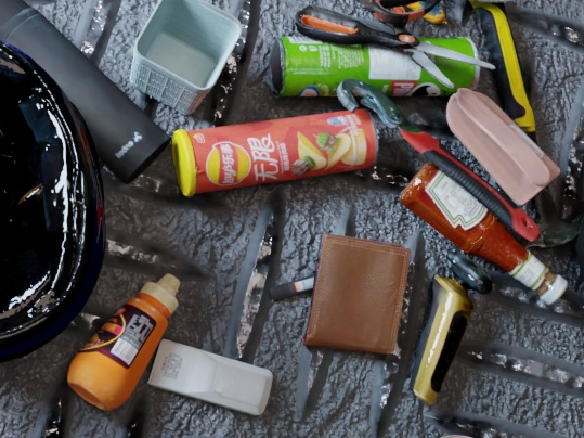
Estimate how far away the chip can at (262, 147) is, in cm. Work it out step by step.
Opposite edges: (174, 163), (377, 139)
Physical span across the line of sight ≈ 22.1 cm
Span in pixels = √((377 − 174)² + (163 − 139)²) = 204 px
Focal length ≈ 990 px
Depth = focal length × physical span / span in pixels = 990 × 22.1 / 204 = 107.2 cm
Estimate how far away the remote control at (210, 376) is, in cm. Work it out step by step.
Opposite edges: (153, 361), (269, 395)
Physical span across the line of sight ≈ 12.4 cm
Span in pixels = √((269 − 153)² + (395 − 361)²) = 121 px
Depth = focal length × physical span / span in pixels = 990 × 12.4 / 121 = 101.5 cm
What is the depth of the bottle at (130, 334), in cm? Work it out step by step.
Opposite edges: (180, 282), (79, 396)
Physical span across the line of sight ≈ 15.2 cm
Span in pixels = √((180 − 79)² + (396 − 282)²) = 152 px
Depth = focal length × physical span / span in pixels = 990 × 15.2 / 152 = 99.0 cm
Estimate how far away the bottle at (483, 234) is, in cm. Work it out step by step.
Opposite edges: (411, 179), (561, 296)
Physical span across the line of sight ≈ 21.1 cm
Span in pixels = √((561 − 411)² + (296 − 179)²) = 190 px
Depth = focal length × physical span / span in pixels = 990 × 21.1 / 190 = 109.9 cm
